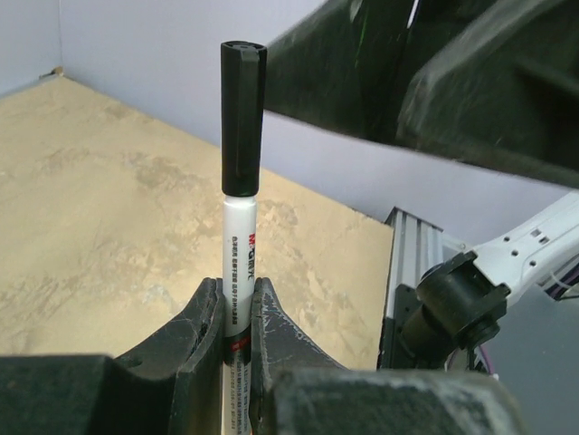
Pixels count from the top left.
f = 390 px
farther from viewpoint the spot at column 72, row 130 vs the spot at column 233, row 191: spot at column 72, row 130
lens-to-spot at column 378, row 101 distance (m): 0.160
lens-to-white pen at column 239, row 263 distance (m): 0.117
closest to lens, the black pen cap at column 242, row 119 or the spot at column 123, row 263: black pen cap at column 242, row 119
deeper of the spot at column 449, row 302 and the spot at column 567, row 82: spot at column 449, row 302
the spot at column 66, row 333 observed depth (m): 0.380
distance the white pen at column 239, row 263 to the black pen cap at column 242, row 119 (m): 0.043
the spot at column 123, row 263 distance from the spot at column 72, row 130 (m): 0.293
